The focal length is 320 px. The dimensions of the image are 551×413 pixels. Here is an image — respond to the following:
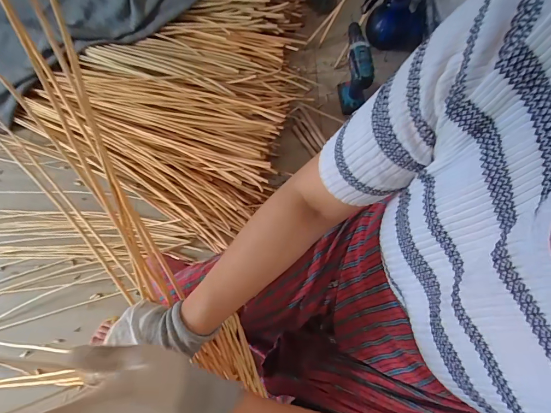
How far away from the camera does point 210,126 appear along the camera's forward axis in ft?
3.112

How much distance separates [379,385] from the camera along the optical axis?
0.481m

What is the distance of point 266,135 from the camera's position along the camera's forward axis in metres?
0.933

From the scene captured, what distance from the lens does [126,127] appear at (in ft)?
3.133

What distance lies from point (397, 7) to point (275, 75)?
0.389m

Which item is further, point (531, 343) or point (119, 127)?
point (119, 127)

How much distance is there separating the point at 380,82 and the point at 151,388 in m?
1.074

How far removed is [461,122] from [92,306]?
1.027m

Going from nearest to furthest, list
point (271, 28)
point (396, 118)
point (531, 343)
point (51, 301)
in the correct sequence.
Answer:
point (531, 343), point (396, 118), point (51, 301), point (271, 28)

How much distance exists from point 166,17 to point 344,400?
1.200 metres

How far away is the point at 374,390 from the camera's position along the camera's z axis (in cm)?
47.9

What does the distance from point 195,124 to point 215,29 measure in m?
0.338

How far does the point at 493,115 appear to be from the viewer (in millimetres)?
201

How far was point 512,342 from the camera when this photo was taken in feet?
0.710

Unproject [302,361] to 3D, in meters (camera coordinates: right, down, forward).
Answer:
(0.069, 0.402, 0.819)

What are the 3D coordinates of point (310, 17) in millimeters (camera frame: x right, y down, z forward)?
(116, -633, 1054)

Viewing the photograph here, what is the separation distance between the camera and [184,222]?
933 mm

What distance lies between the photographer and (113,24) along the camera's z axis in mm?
1050

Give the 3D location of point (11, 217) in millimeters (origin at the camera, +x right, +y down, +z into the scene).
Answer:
(-818, 35, 975)

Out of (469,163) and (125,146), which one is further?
(125,146)

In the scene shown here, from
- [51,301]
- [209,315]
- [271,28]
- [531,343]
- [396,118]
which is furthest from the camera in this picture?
[271,28]

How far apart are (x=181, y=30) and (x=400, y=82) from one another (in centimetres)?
99.9

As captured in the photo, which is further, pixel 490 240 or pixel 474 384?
pixel 474 384
